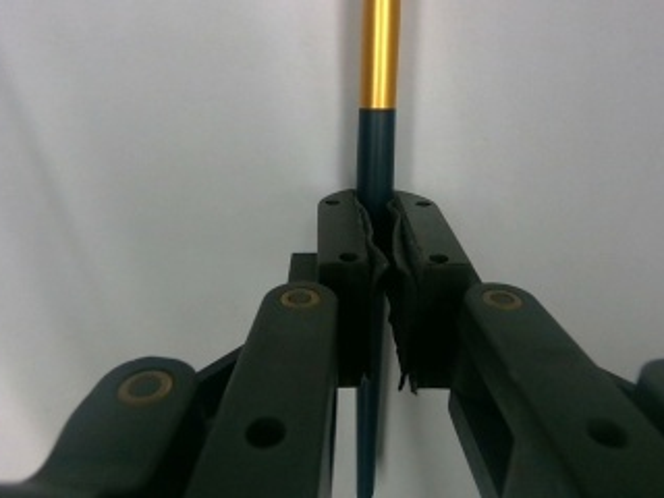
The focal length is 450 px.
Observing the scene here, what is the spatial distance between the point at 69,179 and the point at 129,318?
39 millimetres

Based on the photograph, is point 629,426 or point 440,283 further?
point 440,283

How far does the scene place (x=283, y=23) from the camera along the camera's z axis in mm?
99

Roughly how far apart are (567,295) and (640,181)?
3.4cm

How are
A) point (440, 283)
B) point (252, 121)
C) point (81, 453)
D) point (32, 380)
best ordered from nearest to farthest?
point (81, 453) < point (440, 283) < point (252, 121) < point (32, 380)

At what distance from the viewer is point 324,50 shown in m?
0.10

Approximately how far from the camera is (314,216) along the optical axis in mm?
113

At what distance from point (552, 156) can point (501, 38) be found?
3.1 cm

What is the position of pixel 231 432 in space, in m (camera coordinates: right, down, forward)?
(-0.011, 0.019, 0.047)

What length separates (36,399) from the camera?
5.09 inches

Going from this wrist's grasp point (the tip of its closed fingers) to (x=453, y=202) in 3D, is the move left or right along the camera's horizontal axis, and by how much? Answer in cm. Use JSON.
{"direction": "right", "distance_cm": 1.8}

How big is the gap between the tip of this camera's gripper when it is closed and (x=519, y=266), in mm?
38

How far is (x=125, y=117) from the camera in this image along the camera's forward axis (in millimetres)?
104

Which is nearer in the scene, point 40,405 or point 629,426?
point 629,426

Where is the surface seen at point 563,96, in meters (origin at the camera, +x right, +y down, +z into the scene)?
(0.055, -0.036, 0.105)

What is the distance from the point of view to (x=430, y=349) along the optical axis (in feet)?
0.26

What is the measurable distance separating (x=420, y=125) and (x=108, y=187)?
0.08m

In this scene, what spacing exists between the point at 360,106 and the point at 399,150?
0.046 feet

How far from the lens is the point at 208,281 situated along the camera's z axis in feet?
0.39

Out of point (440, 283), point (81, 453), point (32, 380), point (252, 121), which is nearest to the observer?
point (81, 453)

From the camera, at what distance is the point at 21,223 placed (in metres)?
0.11

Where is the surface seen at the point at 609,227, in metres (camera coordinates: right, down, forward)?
(0.072, -0.006, 0.115)

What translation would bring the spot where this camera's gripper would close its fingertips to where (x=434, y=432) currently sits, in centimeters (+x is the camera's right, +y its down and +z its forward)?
(1.8, 4.9, 2.3)

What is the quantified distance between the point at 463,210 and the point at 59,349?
0.12 m

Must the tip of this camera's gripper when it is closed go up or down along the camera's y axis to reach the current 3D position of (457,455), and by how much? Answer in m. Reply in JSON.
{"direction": "down", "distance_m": 0.058}

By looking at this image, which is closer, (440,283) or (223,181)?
(440,283)

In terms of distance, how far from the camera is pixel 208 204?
112 mm
